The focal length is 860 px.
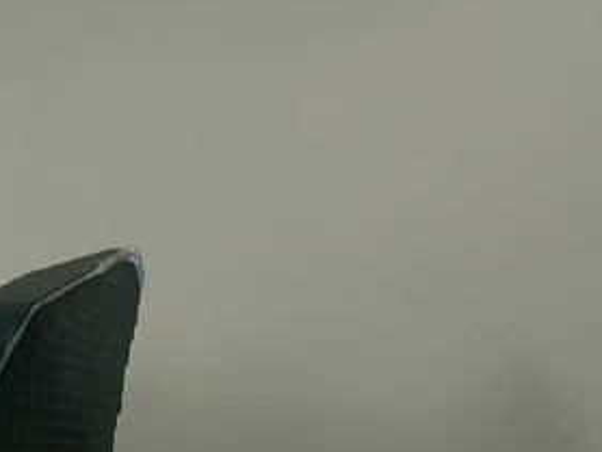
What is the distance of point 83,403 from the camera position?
0.08m

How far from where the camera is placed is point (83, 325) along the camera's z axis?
0.09m

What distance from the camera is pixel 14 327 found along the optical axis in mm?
72

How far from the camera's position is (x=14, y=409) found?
0.07 meters

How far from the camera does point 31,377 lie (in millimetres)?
73

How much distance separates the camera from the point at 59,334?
0.08 m
